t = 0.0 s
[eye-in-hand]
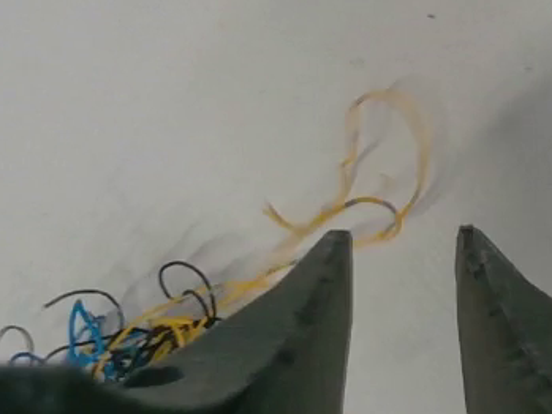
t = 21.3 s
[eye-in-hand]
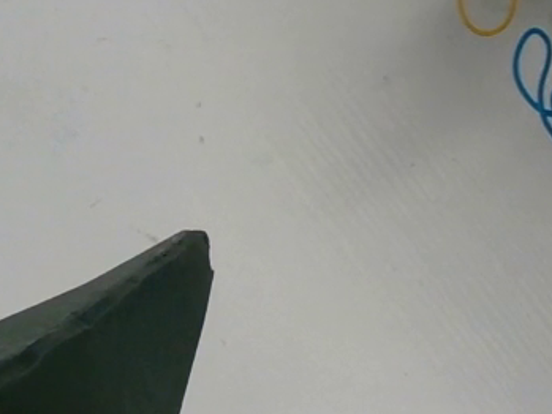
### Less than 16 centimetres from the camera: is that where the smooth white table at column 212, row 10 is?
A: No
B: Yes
A

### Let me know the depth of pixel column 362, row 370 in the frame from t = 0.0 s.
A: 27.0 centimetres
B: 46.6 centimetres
A

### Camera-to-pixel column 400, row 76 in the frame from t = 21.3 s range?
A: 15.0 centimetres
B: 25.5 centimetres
B

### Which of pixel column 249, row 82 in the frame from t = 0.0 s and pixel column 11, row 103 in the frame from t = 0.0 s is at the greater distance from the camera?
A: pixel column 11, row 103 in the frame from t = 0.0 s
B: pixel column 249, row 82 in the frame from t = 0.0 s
A

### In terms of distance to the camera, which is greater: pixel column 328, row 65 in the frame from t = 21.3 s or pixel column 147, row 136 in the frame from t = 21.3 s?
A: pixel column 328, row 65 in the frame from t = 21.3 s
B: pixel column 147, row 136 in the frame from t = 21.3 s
B

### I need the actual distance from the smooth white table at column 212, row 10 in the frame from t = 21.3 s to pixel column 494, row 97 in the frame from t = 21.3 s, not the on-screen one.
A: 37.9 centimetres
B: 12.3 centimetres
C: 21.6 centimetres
B

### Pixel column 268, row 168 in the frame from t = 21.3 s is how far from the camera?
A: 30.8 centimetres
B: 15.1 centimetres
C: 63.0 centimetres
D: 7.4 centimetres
A

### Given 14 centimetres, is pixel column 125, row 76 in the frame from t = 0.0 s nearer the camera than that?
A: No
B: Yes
A

